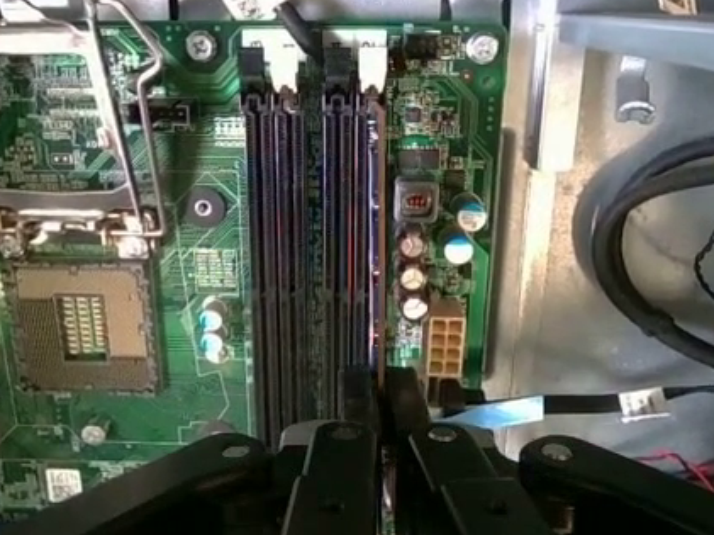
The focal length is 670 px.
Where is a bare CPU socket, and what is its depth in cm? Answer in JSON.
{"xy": [87, 320], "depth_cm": 19.5}
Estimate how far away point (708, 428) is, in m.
0.217
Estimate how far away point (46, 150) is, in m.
0.180
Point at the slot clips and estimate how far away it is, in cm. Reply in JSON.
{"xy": [362, 61], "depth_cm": 15.4}
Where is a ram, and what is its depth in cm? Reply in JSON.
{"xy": [377, 245], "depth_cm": 17.7}
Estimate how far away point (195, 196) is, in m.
0.183
